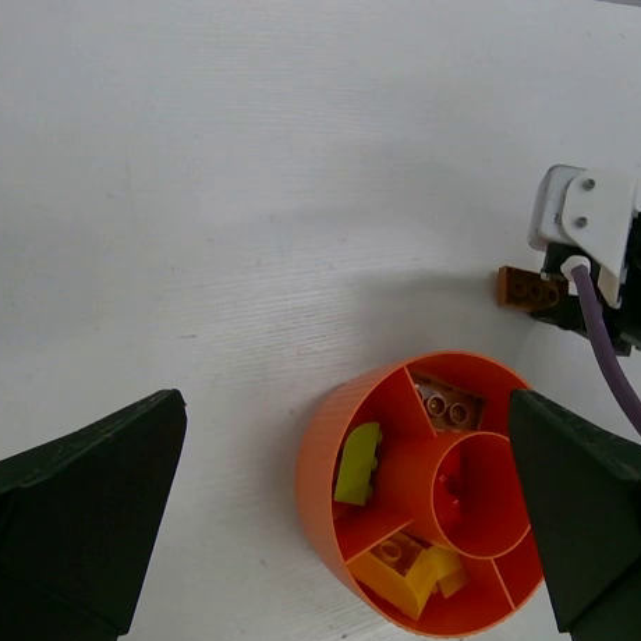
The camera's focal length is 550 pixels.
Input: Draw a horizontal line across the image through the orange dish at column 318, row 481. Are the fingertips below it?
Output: No
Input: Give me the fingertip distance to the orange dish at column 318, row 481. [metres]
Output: Approximately 0.142 metres
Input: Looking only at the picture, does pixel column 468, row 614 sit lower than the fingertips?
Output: Yes
